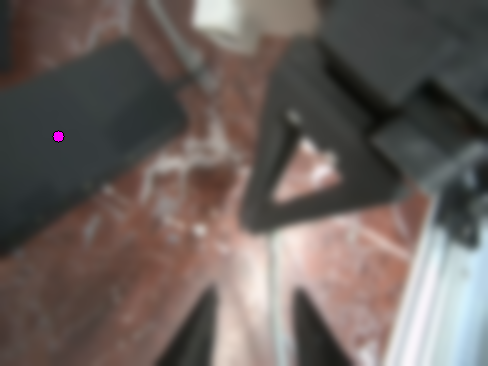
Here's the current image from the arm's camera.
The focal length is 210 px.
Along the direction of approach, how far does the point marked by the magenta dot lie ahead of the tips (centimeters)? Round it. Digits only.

6

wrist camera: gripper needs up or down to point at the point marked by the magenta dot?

up

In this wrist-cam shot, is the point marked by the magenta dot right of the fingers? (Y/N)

N.

